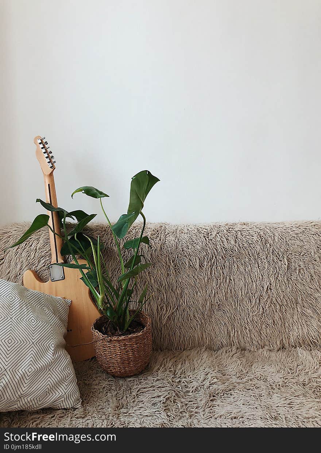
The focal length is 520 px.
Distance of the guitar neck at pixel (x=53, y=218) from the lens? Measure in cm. It's 222.1 cm away.
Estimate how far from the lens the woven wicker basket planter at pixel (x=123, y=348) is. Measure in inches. Around 80.1 in.
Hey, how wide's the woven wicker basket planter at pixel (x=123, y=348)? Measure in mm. That'd be about 229 mm.
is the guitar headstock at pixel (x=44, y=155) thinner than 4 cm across Nope.
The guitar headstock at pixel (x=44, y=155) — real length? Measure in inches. 6.9 in end to end.
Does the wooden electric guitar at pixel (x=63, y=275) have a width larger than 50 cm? Nope.
